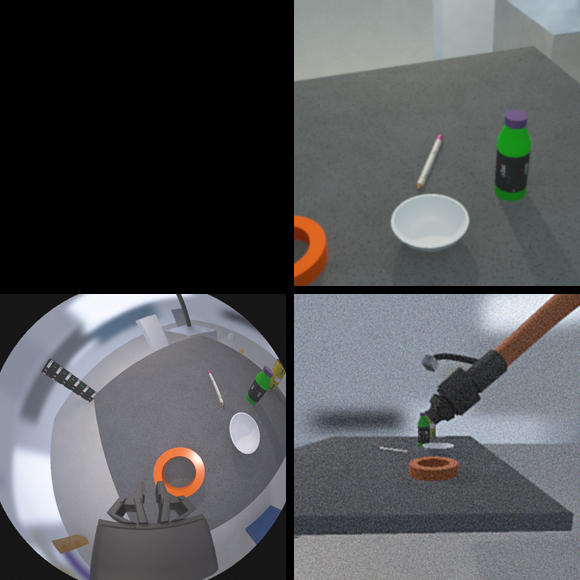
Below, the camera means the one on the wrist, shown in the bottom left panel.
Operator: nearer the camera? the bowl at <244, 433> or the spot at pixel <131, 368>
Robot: bowl at <244, 433>
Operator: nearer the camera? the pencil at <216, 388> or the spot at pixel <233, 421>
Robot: spot at pixel <233, 421>
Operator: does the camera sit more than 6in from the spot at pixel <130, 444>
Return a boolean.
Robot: true
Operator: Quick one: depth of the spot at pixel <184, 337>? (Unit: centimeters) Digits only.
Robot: 66.7
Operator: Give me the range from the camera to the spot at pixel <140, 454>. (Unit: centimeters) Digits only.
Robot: 26.2
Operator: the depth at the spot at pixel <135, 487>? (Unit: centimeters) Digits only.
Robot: 24.2
